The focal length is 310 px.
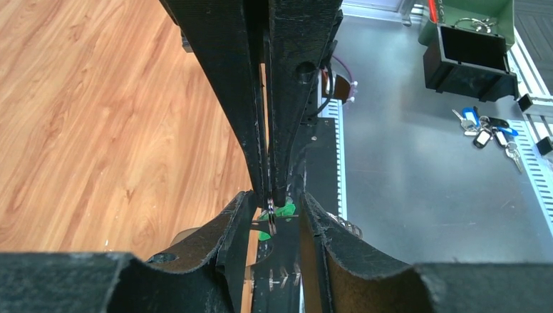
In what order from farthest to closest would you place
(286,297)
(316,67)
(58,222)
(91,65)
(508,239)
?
(91,65)
(508,239)
(58,222)
(286,297)
(316,67)

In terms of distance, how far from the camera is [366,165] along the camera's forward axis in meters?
0.527

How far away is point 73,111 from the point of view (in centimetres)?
53.7

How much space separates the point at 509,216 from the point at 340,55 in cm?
43.4

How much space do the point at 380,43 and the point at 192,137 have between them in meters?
0.479

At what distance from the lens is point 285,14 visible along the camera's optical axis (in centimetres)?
8.9

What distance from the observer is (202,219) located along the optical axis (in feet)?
1.497

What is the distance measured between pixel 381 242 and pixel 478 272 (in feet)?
1.509

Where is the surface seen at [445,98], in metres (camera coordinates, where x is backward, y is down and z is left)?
(-0.629, -0.118, -0.347)

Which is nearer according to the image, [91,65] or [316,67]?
[316,67]

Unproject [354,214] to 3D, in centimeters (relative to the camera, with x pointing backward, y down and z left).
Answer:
(-47.8, 9.1, -12.1)

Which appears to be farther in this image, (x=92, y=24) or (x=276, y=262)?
(x=92, y=24)

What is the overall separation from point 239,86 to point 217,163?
15.95 inches

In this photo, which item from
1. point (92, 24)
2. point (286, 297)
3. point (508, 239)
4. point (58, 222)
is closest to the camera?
point (286, 297)

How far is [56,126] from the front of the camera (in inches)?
20.42

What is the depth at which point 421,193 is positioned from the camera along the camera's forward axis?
50.8cm

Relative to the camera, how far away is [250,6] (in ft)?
0.299

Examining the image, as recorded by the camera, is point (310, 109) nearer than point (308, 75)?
No

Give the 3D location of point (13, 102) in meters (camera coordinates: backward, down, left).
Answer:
(-0.537, -0.095, 0.463)

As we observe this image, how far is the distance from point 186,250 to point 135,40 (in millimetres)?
683

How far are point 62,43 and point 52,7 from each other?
0.129 metres

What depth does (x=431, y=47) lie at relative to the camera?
25.44 inches

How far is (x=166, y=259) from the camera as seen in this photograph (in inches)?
2.78
